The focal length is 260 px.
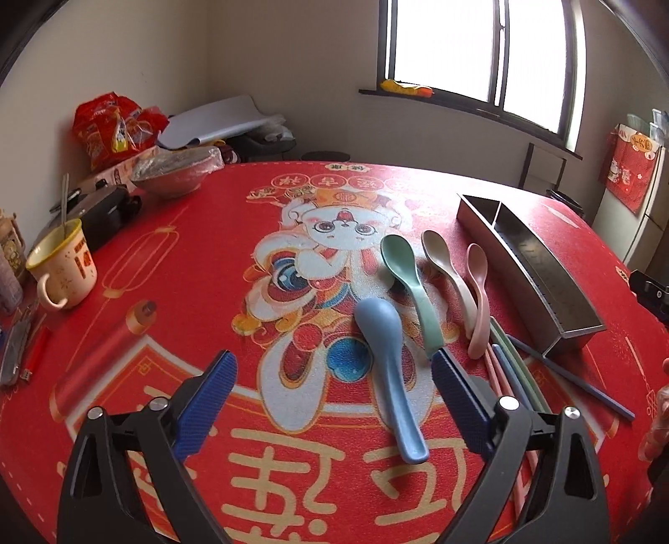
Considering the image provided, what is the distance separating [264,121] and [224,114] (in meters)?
0.18

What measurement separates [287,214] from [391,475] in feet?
1.09

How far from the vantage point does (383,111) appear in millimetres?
1041

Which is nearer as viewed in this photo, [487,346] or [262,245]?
[487,346]

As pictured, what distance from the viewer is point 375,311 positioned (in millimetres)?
195

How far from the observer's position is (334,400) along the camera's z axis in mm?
161

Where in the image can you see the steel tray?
(528, 268)

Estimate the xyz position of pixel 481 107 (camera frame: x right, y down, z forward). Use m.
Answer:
(0.837, -0.957, 1.026)

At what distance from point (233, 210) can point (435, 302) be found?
0.31m

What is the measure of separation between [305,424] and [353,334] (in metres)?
0.08

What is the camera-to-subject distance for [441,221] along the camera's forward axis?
0.36 meters

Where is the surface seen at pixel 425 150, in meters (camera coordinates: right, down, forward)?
(0.480, -0.661, 1.148)

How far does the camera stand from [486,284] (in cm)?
25.3

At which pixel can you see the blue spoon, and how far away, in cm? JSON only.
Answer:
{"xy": [387, 368], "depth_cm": 17.0}

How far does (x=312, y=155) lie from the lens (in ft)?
3.69

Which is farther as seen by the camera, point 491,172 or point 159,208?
point 491,172

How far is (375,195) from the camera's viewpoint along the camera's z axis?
422 millimetres

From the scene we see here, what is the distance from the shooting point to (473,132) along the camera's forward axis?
41.39 inches
